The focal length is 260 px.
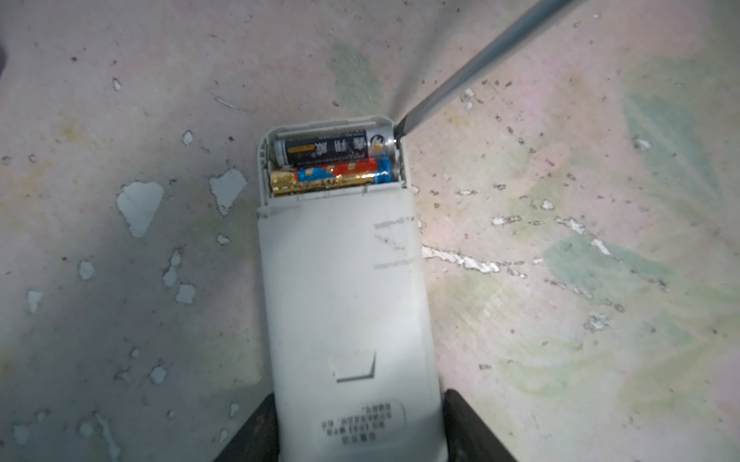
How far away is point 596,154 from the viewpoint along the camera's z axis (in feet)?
0.33

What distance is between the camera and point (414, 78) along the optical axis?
0.10m

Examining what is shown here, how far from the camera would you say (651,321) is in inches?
3.89

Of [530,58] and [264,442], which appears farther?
[530,58]

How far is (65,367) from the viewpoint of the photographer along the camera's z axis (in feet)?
0.33

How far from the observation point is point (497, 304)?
0.10m

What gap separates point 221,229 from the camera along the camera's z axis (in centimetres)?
10.2

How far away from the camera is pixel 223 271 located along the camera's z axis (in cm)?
10.2

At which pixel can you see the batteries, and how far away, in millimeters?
[332,160], 92 millimeters

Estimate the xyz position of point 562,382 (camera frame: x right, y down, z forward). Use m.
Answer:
(0.077, 0.046, 0.099)

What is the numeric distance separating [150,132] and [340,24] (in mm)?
86

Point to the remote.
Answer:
[344, 288]

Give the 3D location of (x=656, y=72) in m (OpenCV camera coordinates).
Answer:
(0.115, -0.066, 0.102)

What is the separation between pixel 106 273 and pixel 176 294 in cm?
2.9

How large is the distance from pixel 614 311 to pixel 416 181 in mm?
89

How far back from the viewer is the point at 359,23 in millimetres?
104

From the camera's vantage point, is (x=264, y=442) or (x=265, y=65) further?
(x=265, y=65)

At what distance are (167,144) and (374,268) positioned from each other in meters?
0.10
